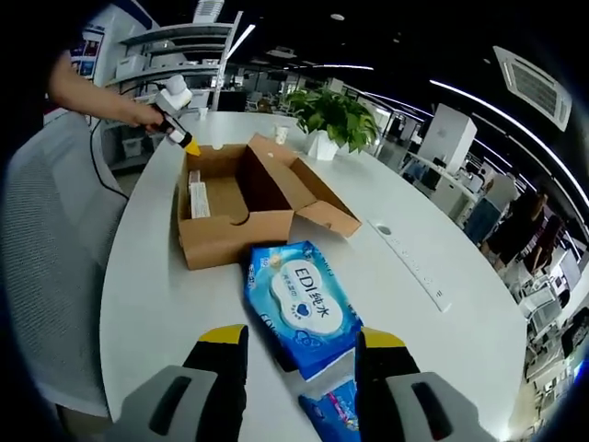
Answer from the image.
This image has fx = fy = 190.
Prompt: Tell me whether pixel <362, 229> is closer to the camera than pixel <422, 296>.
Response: Nope

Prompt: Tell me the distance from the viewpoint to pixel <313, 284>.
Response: 9.6 in

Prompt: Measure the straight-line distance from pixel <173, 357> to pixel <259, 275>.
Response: 6.1 in

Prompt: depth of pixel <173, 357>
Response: 6.1 in

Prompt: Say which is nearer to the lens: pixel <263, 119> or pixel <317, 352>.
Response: Pixel <317, 352>

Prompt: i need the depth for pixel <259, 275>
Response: 9.5 in

